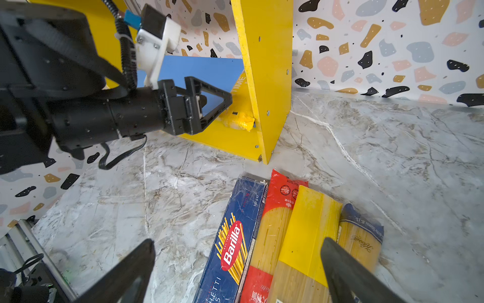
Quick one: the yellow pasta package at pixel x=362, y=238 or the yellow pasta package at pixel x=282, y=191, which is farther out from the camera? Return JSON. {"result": "yellow pasta package at pixel x=282, y=191"}
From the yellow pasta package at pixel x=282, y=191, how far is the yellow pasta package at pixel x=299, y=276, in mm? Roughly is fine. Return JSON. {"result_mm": 137}
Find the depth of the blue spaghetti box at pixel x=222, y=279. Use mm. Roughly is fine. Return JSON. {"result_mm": 298}
